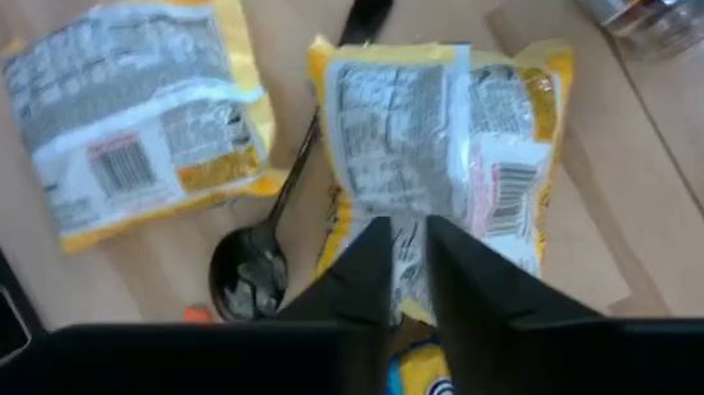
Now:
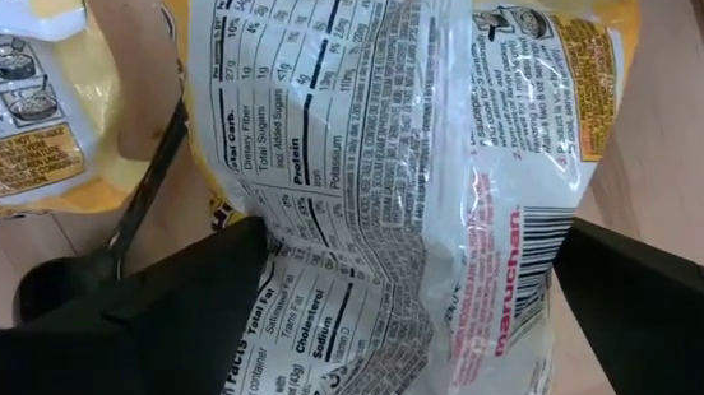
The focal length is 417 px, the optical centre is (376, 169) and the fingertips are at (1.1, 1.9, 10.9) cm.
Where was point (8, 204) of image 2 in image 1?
[226, 194]
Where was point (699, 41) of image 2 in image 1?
[619, 70]
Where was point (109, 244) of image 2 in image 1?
[267, 218]
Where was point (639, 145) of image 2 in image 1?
[593, 138]
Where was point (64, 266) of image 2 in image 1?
[242, 234]
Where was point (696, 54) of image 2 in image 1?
[619, 77]
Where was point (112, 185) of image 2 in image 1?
[275, 179]
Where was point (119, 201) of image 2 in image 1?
[275, 192]
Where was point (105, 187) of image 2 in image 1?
[272, 180]
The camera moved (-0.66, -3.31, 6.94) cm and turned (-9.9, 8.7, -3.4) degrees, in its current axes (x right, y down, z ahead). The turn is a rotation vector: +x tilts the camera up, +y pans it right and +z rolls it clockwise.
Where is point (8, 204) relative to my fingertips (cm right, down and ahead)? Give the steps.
Same point in image 1: (226, 194)
Lens distortion: small
With the camera's turn undone = (226, 194) rotated by (9.9, -8.7, 3.4) degrees = (149, 109)
Shift in x = 149 − 8 = 141 px
Pixels from centre = 149 − 376 = -227 px
Depth = (focal length × move right − pixels from centre × move ahead) ÷ shift = (417 × (-0.66) − (-227) × 6.94) ÷ 141 = (-275.22 − (-1575.38)) ÷ 141 = 1300.16 ÷ 141 = 9.2 cm
Right of the camera ≈ -8.3 cm
Down from the camera ≈ 0.8 cm
Offset = (right, down, depth) − fingertips = (-8.3, 0.8, 9.2) − (1.1, 1.9, 10.9) = (-9.4, -1.1, -1.7) cm
Would closing now pinch that exact spot? no
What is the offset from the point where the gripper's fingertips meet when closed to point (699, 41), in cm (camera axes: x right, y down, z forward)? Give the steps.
Same point in image 1: (619, 70)
Lens distortion: small
With the camera's turn undone = (619, 70) rotated by (9.9, -8.7, 3.4) degrees = (558, 13)
Shift in x = 558 − 699 = -141 px
Pixels from centre = 558 − 376 = 182 px
Depth = (focal length × move right − pixels from centre × move ahead) ÷ shift = (417 × (-0.66) − 182 × 6.94) ÷ (-141) = (-275.22 − 1263.08) ÷ (-141) = -1538.3 ÷ (-141) = 10.9 cm
Right of the camera ≈ 8.6 cm
Down from the camera ≈ -3.4 cm
Offset = (right, down, depth) − fingertips = (8.6, -3.4, 10.9) − (1.1, 1.9, 10.9) = (7.5, -5.3, 0.0) cm
Would closing now pinch that exact spot? no
